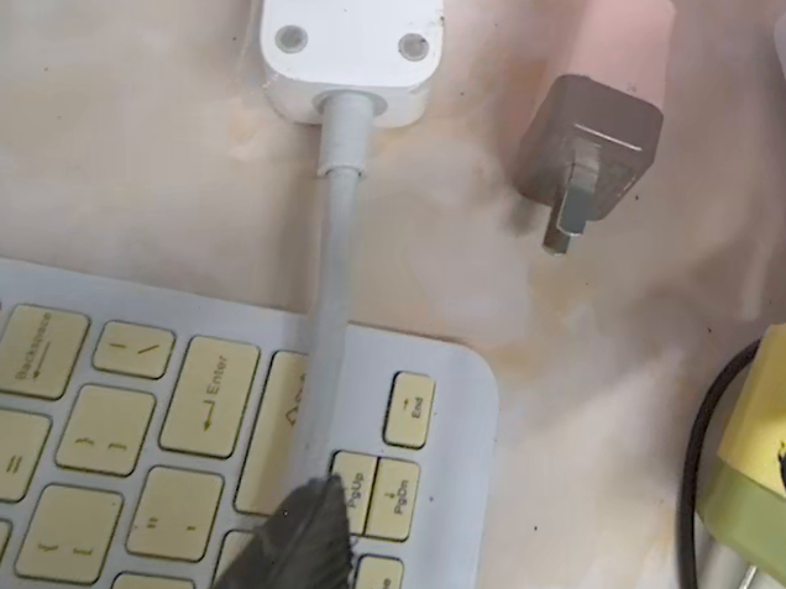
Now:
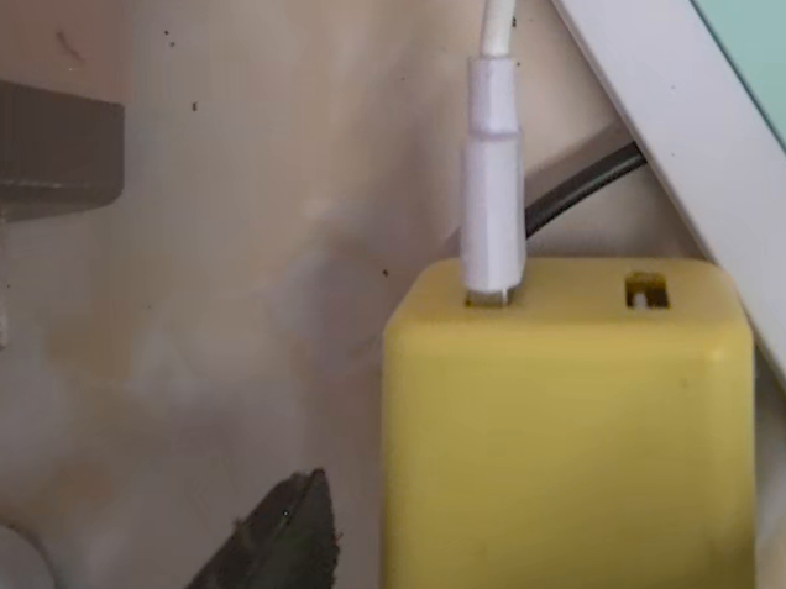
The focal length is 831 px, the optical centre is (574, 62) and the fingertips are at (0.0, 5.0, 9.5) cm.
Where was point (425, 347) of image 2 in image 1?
out of view
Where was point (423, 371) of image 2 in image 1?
out of view
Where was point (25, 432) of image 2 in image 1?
[502, 315]
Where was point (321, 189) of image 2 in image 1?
[680, 264]
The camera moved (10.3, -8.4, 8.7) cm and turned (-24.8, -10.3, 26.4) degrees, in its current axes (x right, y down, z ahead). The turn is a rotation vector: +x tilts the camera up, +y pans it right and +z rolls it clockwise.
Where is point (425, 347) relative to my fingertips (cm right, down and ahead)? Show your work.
Same point in image 1: out of view, so can't triangulate
Depth ~ 9.1 cm
Right of the camera ~ -1.6 cm
Down from the camera ~ 2.9 cm
From the fingertips = (right, down, depth) - fingertips = (-1.6, 2.9, 9.1) - (0.0, 5.0, 9.5) = (-1.6, -2.1, -0.4) cm
Between the fingers? no
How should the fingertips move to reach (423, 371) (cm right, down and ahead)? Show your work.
Same point in image 1: out of view, so can't triangulate
Depth ~ 9.1 cm
Right of the camera ~ -1.7 cm
Down from the camera ~ 3.2 cm
From the fingertips = (right, down, depth) - fingertips = (-1.7, 3.2, 9.1) - (0.0, 5.0, 9.5) = (-1.7, -1.8, -0.4) cm
Between the fingers? no
